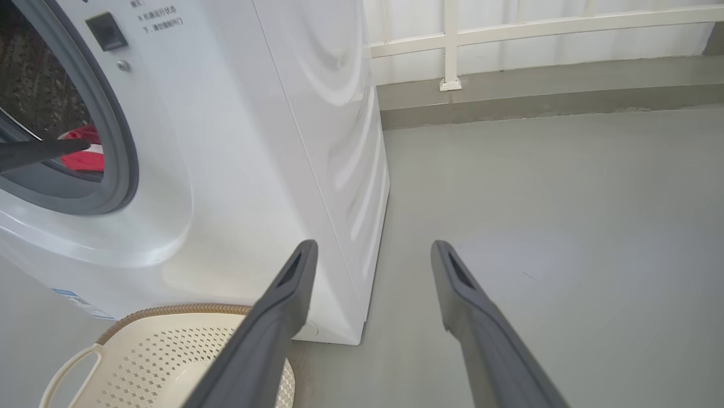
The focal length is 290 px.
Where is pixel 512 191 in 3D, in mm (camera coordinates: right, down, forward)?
(365, -30, 695)

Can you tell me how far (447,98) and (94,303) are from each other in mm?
1085

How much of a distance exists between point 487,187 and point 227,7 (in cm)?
68.0

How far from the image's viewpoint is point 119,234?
364 millimetres

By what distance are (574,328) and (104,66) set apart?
636 mm

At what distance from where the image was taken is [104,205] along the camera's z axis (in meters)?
0.331

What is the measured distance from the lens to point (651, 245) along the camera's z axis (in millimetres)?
506

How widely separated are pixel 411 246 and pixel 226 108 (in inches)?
19.16

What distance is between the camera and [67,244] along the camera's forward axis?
39.7 cm

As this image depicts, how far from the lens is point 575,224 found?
578 millimetres

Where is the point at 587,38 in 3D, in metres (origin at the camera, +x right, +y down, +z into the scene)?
(0.800, -0.589, 1.018)

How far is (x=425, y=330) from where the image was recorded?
0.464 metres

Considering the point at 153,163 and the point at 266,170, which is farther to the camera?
the point at 153,163

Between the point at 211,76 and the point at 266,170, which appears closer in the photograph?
the point at 211,76

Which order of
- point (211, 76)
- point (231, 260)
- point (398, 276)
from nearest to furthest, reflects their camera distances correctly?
point (211, 76) → point (231, 260) → point (398, 276)

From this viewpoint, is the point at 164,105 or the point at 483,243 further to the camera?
the point at 483,243

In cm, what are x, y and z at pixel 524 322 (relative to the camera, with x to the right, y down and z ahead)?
(26.4, 19.2, 44.3)

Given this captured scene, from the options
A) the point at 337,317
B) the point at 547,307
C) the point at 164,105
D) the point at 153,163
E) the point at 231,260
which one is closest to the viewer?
the point at 164,105

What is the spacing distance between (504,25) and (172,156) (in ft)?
3.547

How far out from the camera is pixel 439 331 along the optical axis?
0.458 meters

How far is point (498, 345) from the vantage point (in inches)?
2.47

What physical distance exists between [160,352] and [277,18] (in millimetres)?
523

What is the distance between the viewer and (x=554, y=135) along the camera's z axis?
2.784 ft
